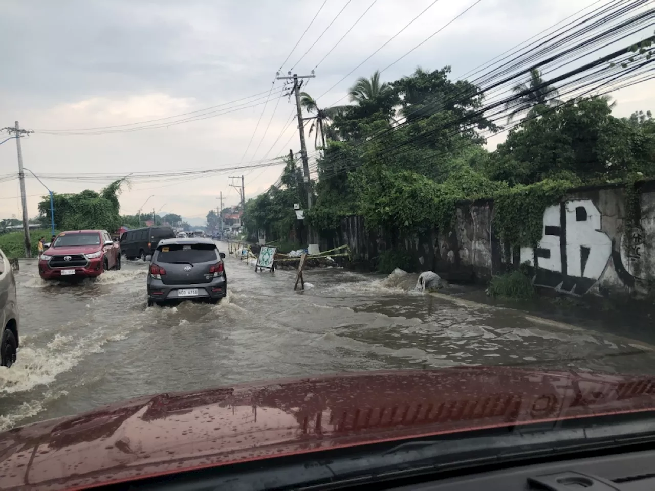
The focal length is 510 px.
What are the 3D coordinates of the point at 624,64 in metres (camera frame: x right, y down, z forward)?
(4.77, -2.90, 8.18)

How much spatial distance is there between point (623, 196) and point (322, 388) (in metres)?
8.38

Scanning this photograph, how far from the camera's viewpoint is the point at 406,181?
56.4 ft

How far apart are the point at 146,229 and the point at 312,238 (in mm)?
9323

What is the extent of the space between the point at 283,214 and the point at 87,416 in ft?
118

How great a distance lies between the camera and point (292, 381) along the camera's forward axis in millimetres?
3121

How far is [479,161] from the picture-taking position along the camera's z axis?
2928 cm

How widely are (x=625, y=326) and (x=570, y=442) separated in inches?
298

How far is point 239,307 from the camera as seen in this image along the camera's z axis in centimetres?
1119

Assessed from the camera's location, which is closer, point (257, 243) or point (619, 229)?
point (619, 229)

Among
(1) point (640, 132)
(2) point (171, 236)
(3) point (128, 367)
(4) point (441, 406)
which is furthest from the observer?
(2) point (171, 236)

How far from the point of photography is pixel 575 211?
10250mm

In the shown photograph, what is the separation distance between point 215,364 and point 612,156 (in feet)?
56.7

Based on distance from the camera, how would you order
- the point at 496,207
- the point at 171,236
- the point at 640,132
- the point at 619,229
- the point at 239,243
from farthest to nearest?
the point at 239,243, the point at 171,236, the point at 640,132, the point at 496,207, the point at 619,229

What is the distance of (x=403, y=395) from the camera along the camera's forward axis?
8.50ft

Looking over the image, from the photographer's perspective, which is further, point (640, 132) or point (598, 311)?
point (640, 132)

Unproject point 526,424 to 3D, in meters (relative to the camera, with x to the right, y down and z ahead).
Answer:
(0.76, 0.68, 1.93)

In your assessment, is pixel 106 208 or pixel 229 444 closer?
pixel 229 444

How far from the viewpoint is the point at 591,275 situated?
9883mm

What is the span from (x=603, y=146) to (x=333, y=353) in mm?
15596

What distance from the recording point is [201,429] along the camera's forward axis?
204cm

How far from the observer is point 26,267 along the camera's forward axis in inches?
973

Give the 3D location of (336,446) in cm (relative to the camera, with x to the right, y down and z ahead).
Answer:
(3, 68, 172)
